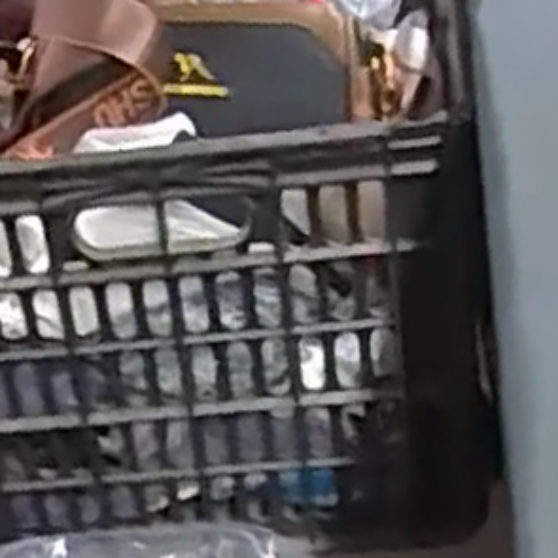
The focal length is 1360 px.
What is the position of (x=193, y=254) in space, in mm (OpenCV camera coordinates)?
(-46, -13, 730)

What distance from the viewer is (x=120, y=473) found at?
0.807 m

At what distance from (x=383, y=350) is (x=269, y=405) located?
0.236ft

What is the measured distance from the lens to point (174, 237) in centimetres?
73.0

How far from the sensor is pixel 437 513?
32.32 inches

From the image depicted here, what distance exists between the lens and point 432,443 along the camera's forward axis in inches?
31.82

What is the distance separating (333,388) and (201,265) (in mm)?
113

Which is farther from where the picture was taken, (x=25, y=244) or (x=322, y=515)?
(x=322, y=515)

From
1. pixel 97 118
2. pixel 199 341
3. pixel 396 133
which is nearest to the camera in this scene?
pixel 396 133

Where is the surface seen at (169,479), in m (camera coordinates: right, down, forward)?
(-0.065, 0.118, 0.810)

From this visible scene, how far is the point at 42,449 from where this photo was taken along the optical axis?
0.803m

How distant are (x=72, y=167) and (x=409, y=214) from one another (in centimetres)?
17.9

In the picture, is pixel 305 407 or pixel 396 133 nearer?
pixel 396 133

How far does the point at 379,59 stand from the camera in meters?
0.808

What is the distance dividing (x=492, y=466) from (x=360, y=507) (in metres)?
0.083

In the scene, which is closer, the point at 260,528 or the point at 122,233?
the point at 122,233

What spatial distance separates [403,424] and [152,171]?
0.225m

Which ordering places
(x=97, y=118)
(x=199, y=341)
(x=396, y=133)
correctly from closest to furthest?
(x=396, y=133)
(x=199, y=341)
(x=97, y=118)

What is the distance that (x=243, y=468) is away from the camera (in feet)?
2.637

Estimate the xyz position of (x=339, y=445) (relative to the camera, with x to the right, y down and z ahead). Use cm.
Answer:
(3.5, 9.6, 79.1)

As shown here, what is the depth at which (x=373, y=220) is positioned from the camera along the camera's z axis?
2.390 feet

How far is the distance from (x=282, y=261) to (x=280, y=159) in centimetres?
6.6

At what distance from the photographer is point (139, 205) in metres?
0.715
